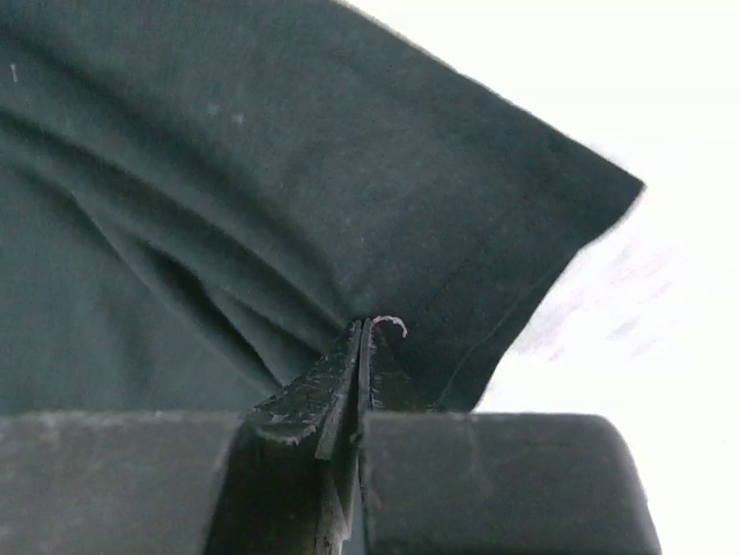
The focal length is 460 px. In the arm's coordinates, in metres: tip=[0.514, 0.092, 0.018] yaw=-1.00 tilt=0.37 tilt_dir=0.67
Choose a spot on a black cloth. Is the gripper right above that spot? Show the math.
Black cloth: at (237, 178)
Going straight down, the gripper lands at: (364, 319)
Error right in the picture ≈ -0.038 m
Error up in the picture ≈ 0.048 m
Picture right, in the arm's axes = (cos(yaw), sin(yaw)) = (cos(-1.00), sin(-1.00)) = (0.540, -0.841)
Picture up, in the arm's axes = (-sin(yaw), cos(yaw)) = (0.841, 0.540)
Move = error right × picture right + error up × picture up = -0.038 × (0.540, -0.841) + 0.048 × (0.841, 0.540) = (0.020, 0.058) m
New position = tip + move = (0.514, 0.092) + (0.020, 0.058) = (0.534, 0.150) m
Length of the move = √(0.020² + 0.058²) = 0.061 m
Lined up (within 0.02 m)? 0.061 ≥ 0.02, so no
